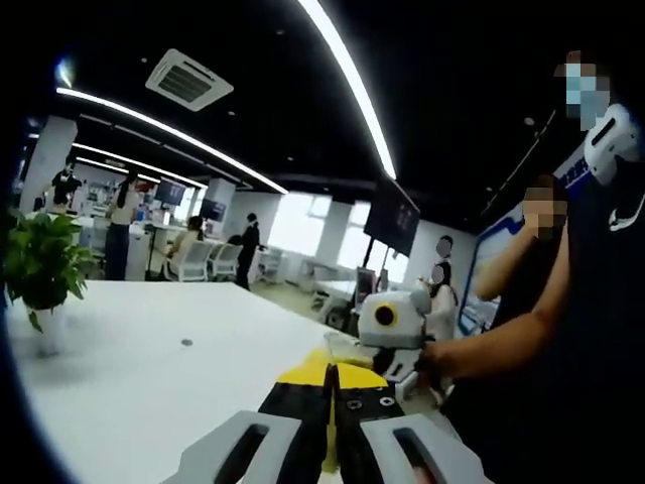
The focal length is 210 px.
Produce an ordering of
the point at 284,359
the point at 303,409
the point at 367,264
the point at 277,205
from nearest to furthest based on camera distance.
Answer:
the point at 303,409
the point at 284,359
the point at 367,264
the point at 277,205

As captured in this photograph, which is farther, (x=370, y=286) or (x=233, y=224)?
(x=233, y=224)

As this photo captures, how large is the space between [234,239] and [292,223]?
2.201m

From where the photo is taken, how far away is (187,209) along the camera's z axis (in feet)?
16.633

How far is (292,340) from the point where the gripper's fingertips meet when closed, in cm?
73.8

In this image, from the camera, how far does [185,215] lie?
5045mm

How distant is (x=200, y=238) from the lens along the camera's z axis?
2204 mm

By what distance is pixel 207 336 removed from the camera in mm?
586

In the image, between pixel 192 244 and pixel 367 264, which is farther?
pixel 192 244

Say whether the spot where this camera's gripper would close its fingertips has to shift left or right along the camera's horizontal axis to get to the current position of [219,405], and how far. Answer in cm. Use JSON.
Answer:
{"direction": "left", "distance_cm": 24.1}

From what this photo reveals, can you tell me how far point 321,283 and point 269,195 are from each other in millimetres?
4007

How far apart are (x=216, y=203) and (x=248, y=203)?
2577 mm

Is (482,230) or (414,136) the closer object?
(414,136)

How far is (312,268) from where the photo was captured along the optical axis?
15.534ft

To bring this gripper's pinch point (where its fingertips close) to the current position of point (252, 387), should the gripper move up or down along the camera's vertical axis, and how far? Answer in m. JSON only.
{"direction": "down", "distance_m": 0.265}

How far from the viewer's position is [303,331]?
0.921 metres

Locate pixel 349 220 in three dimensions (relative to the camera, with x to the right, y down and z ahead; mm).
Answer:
(371, -926, 4796)

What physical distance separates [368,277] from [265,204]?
196.02 inches

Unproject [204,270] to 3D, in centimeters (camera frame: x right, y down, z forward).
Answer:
(-165.7, 12.3, 239.0)

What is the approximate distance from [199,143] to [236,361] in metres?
3.993

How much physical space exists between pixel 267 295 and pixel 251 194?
11.570 feet

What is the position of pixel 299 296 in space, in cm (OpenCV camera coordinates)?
(-64.6, 70.0, 410.6)

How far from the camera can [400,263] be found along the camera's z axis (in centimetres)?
429.8

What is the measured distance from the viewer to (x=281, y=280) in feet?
15.822

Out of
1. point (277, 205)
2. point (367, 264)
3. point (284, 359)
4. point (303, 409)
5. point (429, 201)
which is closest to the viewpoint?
point (303, 409)

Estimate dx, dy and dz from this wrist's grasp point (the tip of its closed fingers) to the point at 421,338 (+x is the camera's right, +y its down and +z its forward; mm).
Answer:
(105, 38, 96)

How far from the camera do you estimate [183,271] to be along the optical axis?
2025mm
